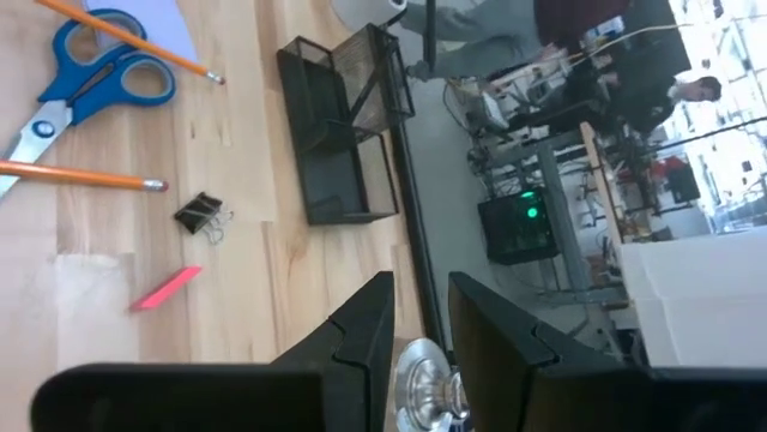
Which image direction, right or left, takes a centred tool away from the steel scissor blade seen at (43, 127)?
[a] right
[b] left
[a] right
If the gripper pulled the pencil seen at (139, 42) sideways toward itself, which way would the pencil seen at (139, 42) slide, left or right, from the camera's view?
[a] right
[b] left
[a] right
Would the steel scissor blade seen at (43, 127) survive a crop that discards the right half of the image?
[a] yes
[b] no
[a] yes
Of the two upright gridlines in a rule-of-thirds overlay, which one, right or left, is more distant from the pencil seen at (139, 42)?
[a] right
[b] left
[a] right
